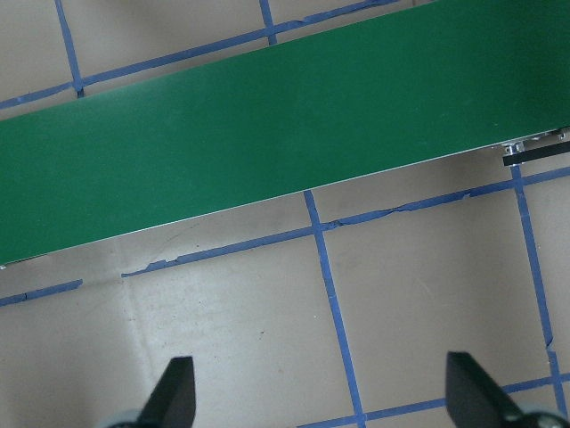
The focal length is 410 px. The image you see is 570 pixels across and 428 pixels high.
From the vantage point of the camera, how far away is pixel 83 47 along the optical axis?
50.2cm

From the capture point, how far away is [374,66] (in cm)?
41.1

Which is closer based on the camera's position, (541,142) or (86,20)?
(541,142)

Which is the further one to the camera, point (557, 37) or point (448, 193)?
point (448, 193)

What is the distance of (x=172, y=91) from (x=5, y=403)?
46.8 cm

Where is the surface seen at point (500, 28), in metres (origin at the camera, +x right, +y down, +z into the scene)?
(0.208, -0.181, 0.401)

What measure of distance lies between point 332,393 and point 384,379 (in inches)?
2.61

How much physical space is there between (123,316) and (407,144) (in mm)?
399

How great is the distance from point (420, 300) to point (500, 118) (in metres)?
0.225

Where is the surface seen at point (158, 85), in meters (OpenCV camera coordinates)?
(-0.135, -0.133, 0.427)

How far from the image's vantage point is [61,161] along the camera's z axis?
0.438 m

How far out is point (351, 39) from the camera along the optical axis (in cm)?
41.1

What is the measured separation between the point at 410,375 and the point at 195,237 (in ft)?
1.027

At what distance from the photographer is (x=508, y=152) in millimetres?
444

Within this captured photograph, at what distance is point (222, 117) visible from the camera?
16.68 inches

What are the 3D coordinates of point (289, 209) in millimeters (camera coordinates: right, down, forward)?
(0, -4, 499)

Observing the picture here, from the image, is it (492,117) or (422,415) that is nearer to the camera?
(492,117)

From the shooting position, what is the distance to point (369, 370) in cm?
50.6

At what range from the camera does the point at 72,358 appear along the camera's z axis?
1.737 ft

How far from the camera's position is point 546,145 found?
43.8 centimetres

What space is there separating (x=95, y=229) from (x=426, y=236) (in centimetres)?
37.3
